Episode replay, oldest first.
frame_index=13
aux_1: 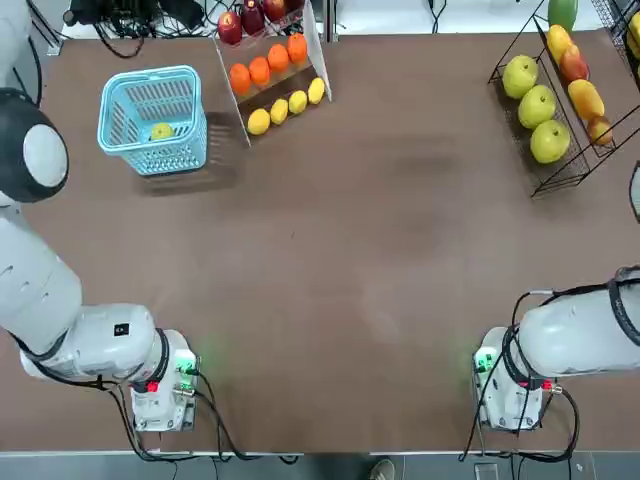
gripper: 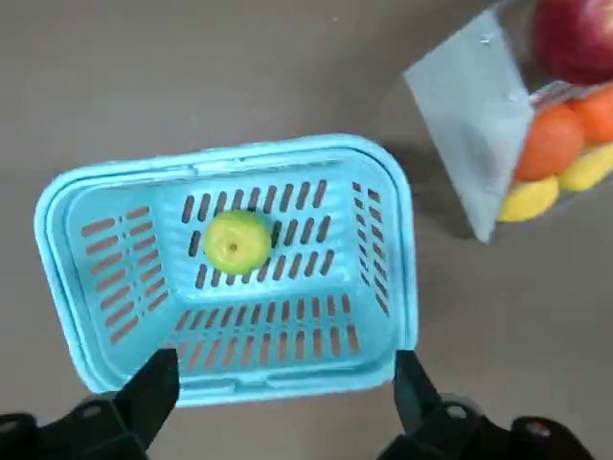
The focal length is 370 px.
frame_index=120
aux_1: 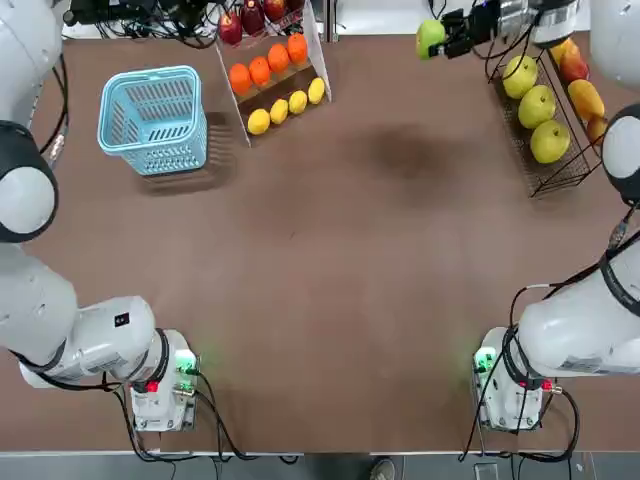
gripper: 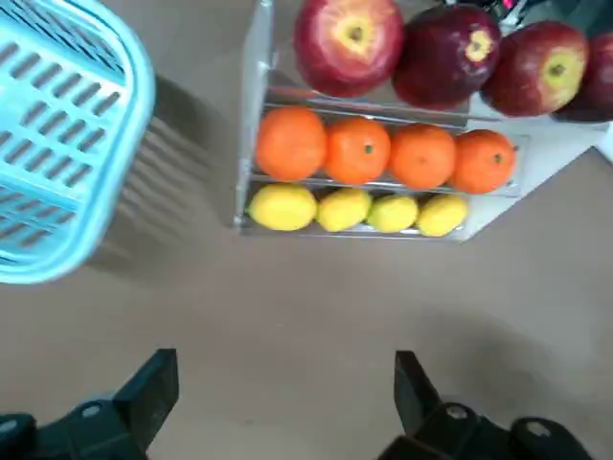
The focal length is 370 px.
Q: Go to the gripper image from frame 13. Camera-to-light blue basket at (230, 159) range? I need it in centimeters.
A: 30.0 cm
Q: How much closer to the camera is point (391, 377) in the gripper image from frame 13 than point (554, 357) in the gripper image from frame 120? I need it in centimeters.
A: 36.8 cm
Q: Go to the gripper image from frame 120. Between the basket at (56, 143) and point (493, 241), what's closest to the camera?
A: the basket at (56, 143)
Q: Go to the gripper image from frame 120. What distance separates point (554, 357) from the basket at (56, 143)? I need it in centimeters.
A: 89.3 cm
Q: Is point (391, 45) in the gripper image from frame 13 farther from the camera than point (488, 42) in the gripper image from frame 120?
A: yep
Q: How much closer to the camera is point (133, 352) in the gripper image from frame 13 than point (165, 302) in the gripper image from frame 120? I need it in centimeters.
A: 11.7 cm
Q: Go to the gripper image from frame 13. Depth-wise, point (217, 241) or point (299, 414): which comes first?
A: point (217, 241)
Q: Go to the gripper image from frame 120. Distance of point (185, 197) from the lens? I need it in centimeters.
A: 48.9 cm
